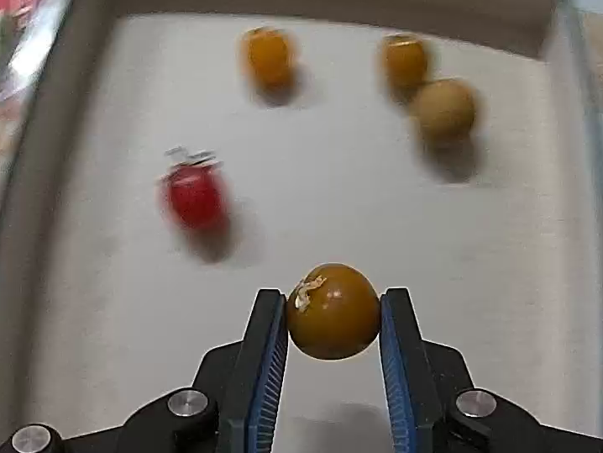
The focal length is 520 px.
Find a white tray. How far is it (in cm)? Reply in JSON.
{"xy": [532, 311], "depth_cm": 18.3}
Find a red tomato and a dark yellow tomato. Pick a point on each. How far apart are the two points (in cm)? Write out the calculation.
Red tomato: at (193, 196), depth ≈ 16.7 cm
Dark yellow tomato: at (333, 312), depth ≈ 11.2 cm
Difference across the image ≈ 5.2 cm
Depth difference = 16.7 − 11.2 = 5.5 cm
Distance = √(difference across the image² + depth difference²) = √(5.2² + 5.5²) = 7.6 cm
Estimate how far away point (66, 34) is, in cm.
17.9
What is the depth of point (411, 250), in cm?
18.7
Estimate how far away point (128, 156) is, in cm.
19.0
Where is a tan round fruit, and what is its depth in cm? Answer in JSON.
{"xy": [445, 112], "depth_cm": 18.4}
